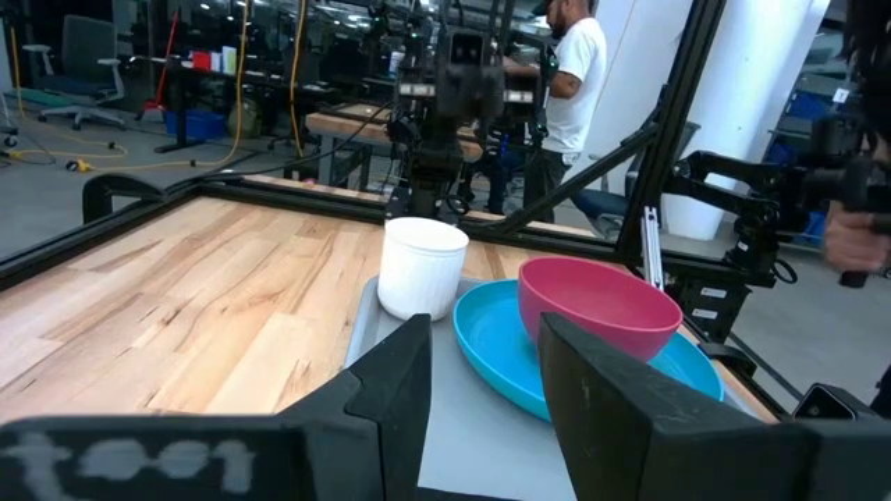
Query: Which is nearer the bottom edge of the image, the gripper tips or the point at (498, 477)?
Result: the point at (498, 477)
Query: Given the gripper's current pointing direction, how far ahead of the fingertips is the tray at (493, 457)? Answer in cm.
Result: ~14.9cm
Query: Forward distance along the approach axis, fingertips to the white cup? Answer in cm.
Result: ~31.7cm
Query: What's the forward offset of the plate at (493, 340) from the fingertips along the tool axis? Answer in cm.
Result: ~29.1cm
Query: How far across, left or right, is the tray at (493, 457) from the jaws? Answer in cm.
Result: right: 2.0cm
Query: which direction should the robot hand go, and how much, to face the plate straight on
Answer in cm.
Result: right: 3.2cm and down: 17.4cm
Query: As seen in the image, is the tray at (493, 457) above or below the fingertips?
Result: below
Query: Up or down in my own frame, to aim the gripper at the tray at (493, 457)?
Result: down
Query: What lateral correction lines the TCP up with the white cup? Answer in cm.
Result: left: 3.4cm
